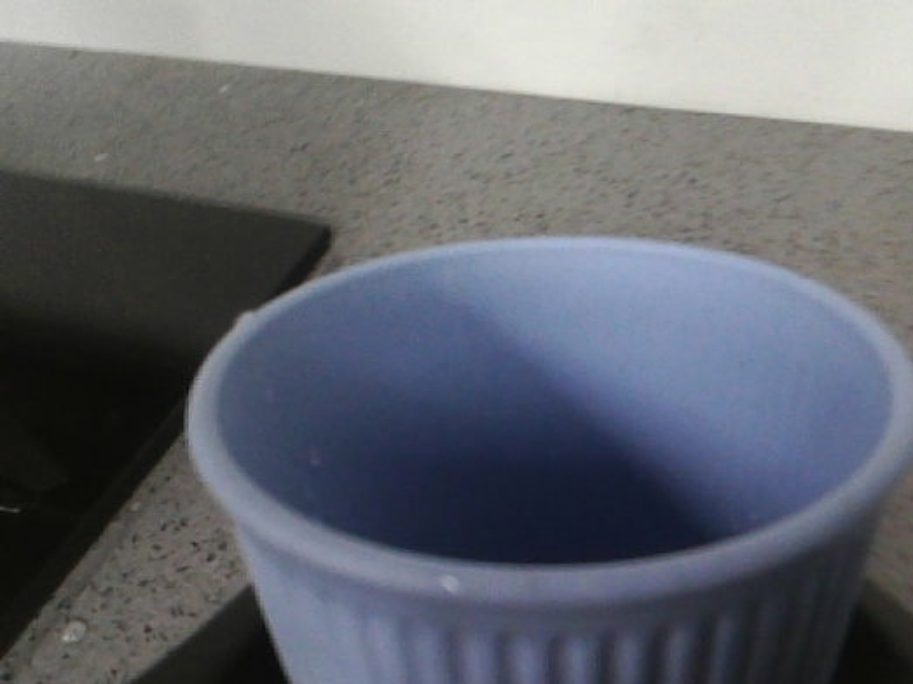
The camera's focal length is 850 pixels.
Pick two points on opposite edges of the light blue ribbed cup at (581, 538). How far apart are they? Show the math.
Real size ≈ 6.0 cm
Edges: (240, 538), (870, 538)
Size in pixels = 870 − 240 = 630 px
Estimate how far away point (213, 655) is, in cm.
9.0
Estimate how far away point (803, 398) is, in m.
0.119
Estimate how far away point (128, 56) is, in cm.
42.1
